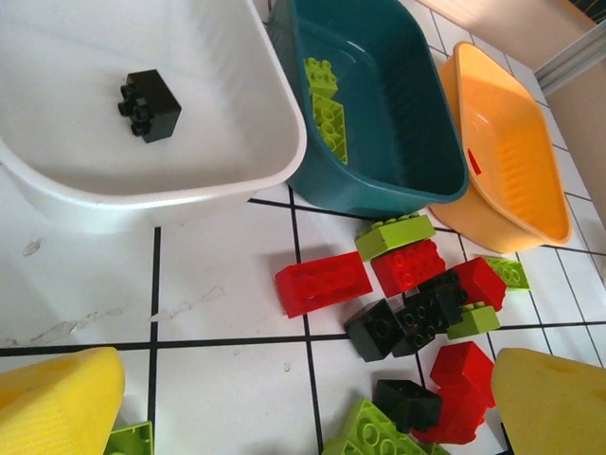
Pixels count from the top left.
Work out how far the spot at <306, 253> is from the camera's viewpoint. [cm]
28.1 cm.
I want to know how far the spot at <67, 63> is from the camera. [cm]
24.0 cm.
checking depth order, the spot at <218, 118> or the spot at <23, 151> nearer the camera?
The spot at <23, 151>.
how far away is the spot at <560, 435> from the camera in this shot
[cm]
7.1 cm.
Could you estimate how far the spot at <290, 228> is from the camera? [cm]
28.2 cm.
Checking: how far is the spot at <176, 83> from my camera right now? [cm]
27.7 cm.
